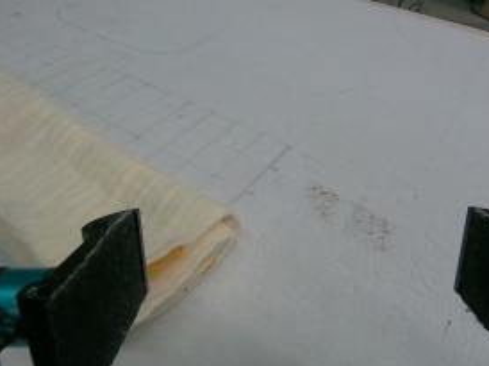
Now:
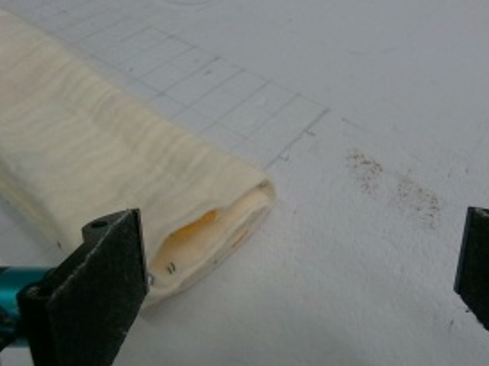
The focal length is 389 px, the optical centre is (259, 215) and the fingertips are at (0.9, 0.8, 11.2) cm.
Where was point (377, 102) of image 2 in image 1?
[334, 138]
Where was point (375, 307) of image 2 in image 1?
[331, 324]
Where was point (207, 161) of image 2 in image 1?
[175, 201]
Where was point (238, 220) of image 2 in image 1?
[203, 252]
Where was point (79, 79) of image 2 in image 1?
[61, 129]
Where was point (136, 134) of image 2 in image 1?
[112, 179]
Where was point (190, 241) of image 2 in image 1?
[159, 274]
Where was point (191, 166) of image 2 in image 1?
[161, 207]
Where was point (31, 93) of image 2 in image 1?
[18, 144]
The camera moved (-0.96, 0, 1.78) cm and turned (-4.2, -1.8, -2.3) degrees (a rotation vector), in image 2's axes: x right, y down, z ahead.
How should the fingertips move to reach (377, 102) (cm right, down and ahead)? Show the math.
In image 1: (334, 138)
Lens distortion: small
With the camera's turn undone = (334, 138) rotated by (4.2, 1.8, 2.3) degrees = (352, 111)
Disparity in x = 352 - 377 = -25 px
Pixels from centre = 352 - 259 = 93 px
Depth = (focal length * move right - pixels from centre * move ahead) / disparity = (389 * (-0.96) - 93 * 1.78) / (-25) = (-373.44 - 165.54) / (-25) = -538.98 / (-25) = 21.6 cm
Right of the camera = (x - centre x) * depth / focal length = (377 - 259) * 21.6 / 389 = 6.6 cm
Down from the camera = (y - centre y) * depth / focal length = (102 - 215) * 21.6 / 389 = -6.3 cm
From the fingertips = (right, down, depth) - fingertips = (6.6, -6.3, 21.6) - (0.9, 0.8, 11.2) = (5.7, -7.1, 10.4) cm
Between the fingers? no
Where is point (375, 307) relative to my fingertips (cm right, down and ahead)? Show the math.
In image 1: (331, 324)
Lens distortion: small
With the camera's turn undone = (331, 324) rotated by (4.2, 1.8, 2.3) degrees = (338, 297)
Disparity in x = 338 - 375 = -37 px
Pixels from centre = 338 - 259 = 79 px
Depth = (focal length * move right - pixels from centre * move ahead) / disparity = (389 * (-0.96) - 79 * 1.78) / (-37) = (-373.44 - 140.62) / (-37) = -514.06 / (-37) = 13.9 cm
Right of the camera = (x - centre x) * depth / focal length = (375 - 259) * 13.9 / 389 = 4.1 cm
Down from the camera = (y - centre y) * depth / focal length = (307 - 215) * 13.9 / 389 = 3.3 cm
From the fingertips = (right, down, depth) - fingertips = (4.1, 3.3, 13.9) - (0.9, 0.8, 11.2) = (3.2, 2.5, 2.7) cm
Between the fingers? no
